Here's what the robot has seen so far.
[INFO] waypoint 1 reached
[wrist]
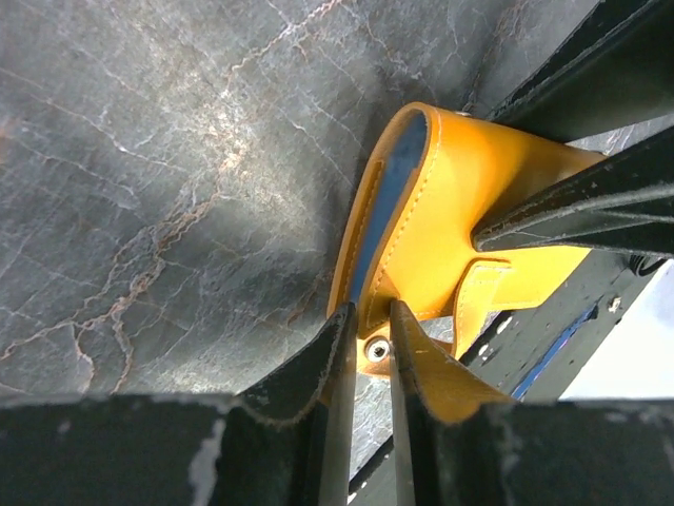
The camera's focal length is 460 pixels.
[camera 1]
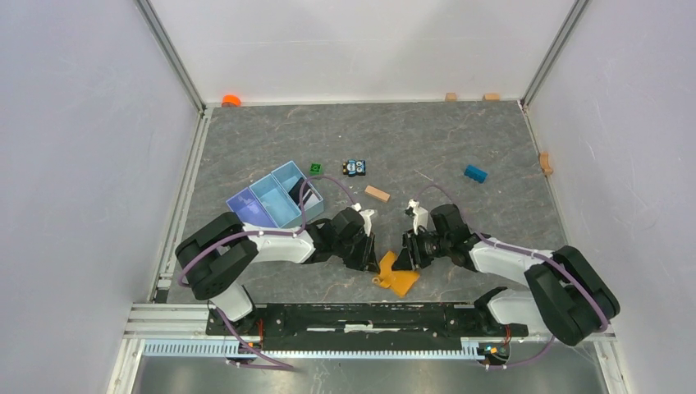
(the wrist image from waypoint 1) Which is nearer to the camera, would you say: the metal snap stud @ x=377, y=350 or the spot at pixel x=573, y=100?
spot at pixel x=573, y=100

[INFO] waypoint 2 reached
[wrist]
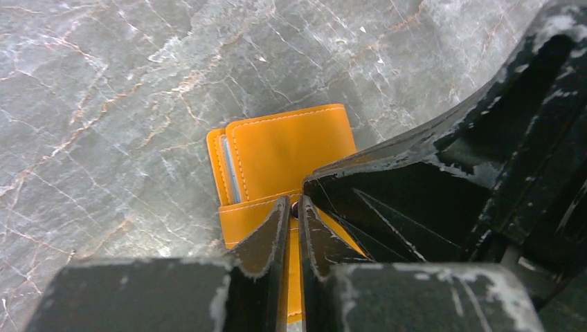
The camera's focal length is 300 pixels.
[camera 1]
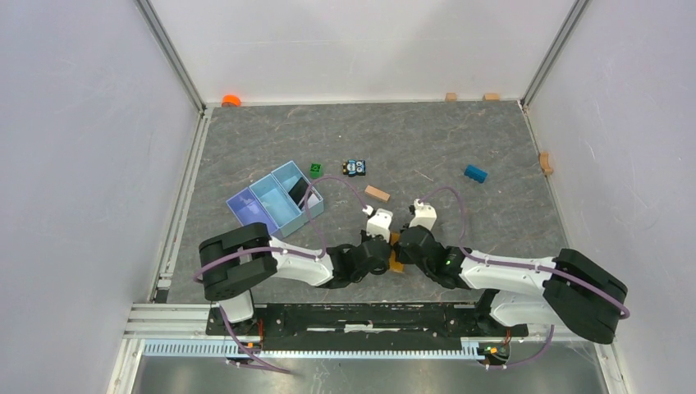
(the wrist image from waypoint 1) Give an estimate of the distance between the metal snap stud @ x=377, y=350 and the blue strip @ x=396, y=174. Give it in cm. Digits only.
5.6

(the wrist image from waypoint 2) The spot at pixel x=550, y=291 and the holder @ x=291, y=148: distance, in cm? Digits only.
11.7

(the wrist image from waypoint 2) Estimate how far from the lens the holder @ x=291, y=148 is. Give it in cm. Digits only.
15.8

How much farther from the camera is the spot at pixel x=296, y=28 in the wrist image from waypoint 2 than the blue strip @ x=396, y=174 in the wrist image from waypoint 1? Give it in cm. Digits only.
6.0

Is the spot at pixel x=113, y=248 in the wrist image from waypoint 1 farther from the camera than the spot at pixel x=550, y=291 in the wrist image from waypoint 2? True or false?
true

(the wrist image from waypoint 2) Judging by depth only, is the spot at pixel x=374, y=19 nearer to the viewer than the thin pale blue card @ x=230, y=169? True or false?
false

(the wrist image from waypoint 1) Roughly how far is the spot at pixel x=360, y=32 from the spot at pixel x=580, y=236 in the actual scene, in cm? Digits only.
8.8

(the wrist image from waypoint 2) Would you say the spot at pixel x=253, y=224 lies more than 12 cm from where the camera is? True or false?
true

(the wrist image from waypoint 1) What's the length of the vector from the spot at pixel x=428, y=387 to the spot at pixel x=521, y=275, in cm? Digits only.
10.3

